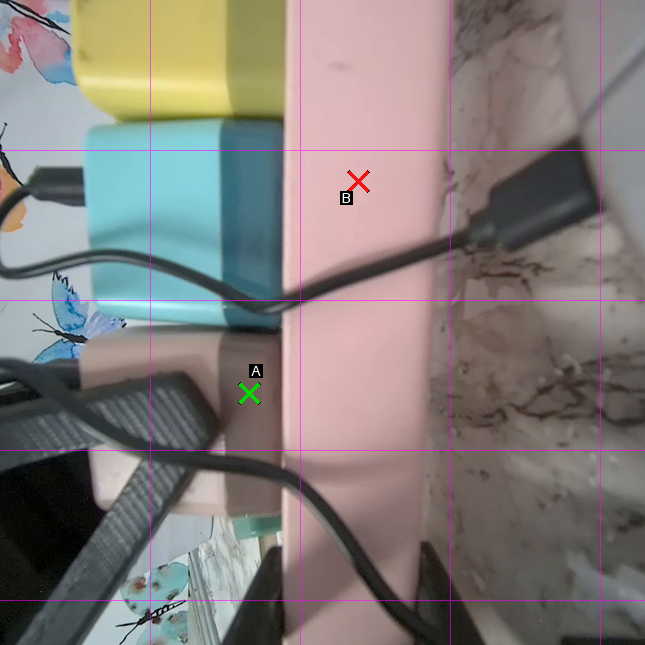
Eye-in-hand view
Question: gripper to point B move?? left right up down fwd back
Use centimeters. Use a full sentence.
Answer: To touch point B, the robot must shift its gripper 0.2 cm to the right, 8.2 cm up and 0.5 cm forward.

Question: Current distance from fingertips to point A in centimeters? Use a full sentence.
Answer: From the end effector fingertips to point A it is 4.7 cm.

